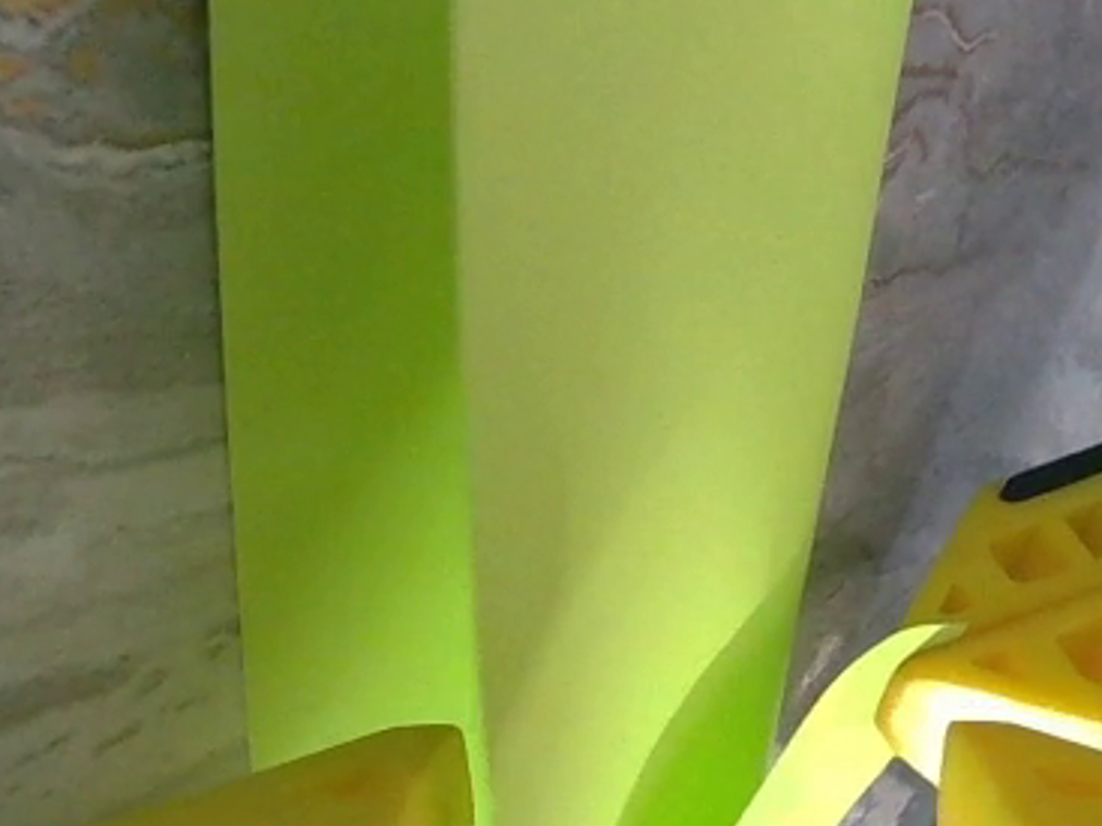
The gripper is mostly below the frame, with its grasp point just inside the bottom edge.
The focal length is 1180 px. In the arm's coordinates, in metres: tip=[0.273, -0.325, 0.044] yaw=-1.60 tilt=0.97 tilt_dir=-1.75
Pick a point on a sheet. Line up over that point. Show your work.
Sheet: pixel (584, 223)
Going straight down, the gripper lands at: (486, 663)
Gap right in the picture ≈ 0.017 m
Gap up in the picture ≈ 0.037 m
Picture right, in the arm's axes = (cos(yaw), sin(yaw)) = (cos(-1.60), sin(-1.60)) = (-0.029, -1.000)
Picture up, in the arm's axes = (-sin(yaw), cos(yaw)) = (1.000, -0.029)
Move = gap right × picture right + gap up × picture up = 0.017 × (-0.029, -1.000) + 0.037 × (1.000, -0.029) = (0.037, -0.018) m
Goal = tip + move = (0.273, -0.325) + (0.037, -0.018) = (0.310, -0.343) m
Distance to move = √(0.037² + (-0.018)²) = 0.041 m
Lined up before moving (within 0.02 m)? 0.041 ≥ 0.02, so no
